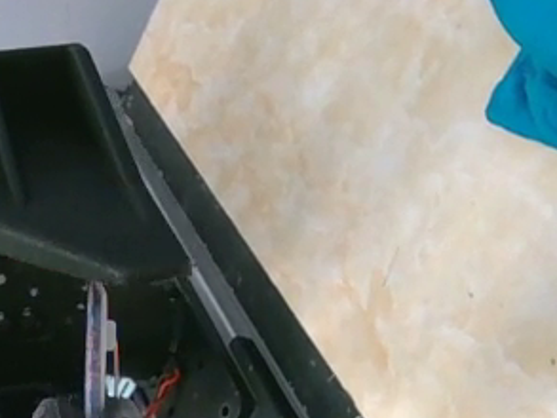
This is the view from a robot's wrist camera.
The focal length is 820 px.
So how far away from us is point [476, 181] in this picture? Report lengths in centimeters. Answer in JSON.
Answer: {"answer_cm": 38.0}
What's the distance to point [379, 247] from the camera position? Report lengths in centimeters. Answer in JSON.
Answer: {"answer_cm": 41.3}
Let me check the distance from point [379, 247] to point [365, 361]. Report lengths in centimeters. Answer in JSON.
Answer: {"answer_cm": 5.5}
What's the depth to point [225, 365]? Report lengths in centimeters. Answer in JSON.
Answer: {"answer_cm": 47.0}
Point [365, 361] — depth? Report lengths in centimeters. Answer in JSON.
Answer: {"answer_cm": 40.1}
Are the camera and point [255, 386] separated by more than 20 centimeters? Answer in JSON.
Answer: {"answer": true}
